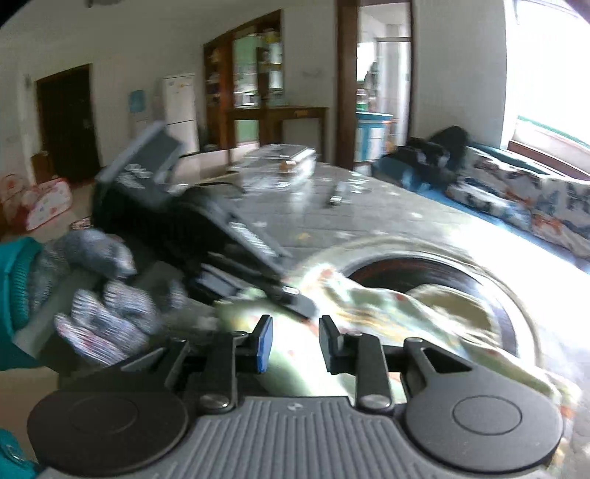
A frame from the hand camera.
> quick q: point (422, 165) under 600 millimetres from the cam? Answer yes or no.
No
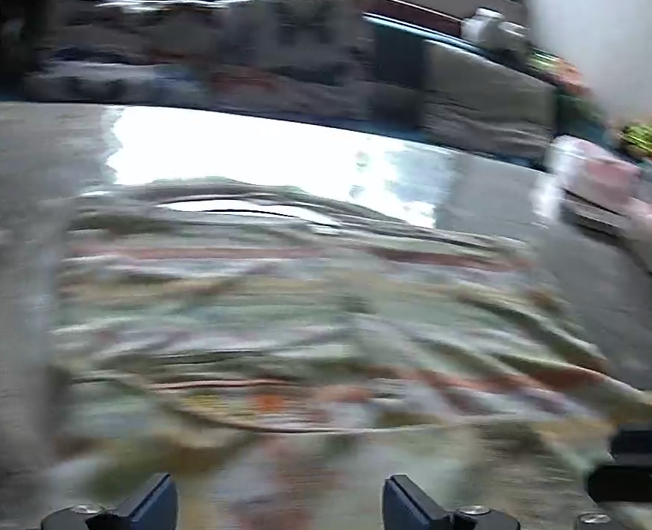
> quick q: point (56, 491) under 300 millimetres from the cam? Answer yes or no.
Yes
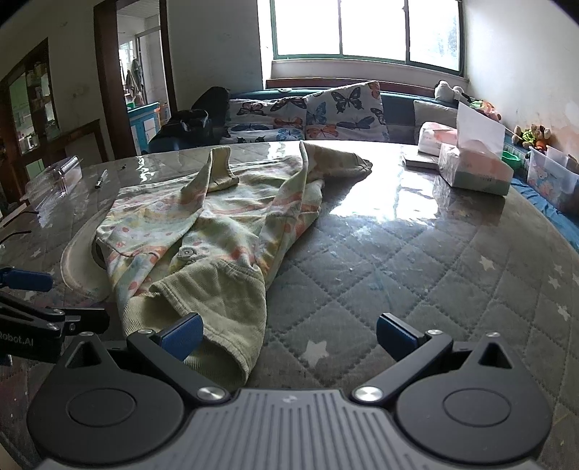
> quick q: point (336, 271) under 100 millimetres from the cam? Answer yes or no.
No
